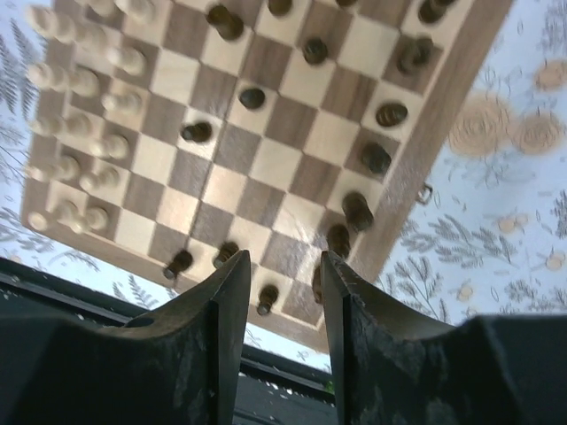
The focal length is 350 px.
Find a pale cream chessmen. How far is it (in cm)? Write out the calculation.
Pixel: (128, 59)
Opposite edges: (109, 48), (144, 68)
Size in the image = √((144 - 109)² + (68 - 48)²) = 40 px
Real size ≈ 2.5 cm
Distance from the camera = focal length · real size / size in the image = 350 · 2.5 / 40 = 21.9 cm
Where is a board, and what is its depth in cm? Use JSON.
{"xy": [264, 188], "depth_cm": 25.1}
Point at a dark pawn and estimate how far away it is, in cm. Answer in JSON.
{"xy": [182, 261], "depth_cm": 26.3}
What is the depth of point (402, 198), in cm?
24.1
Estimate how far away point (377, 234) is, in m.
0.25
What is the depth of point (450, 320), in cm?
28.4
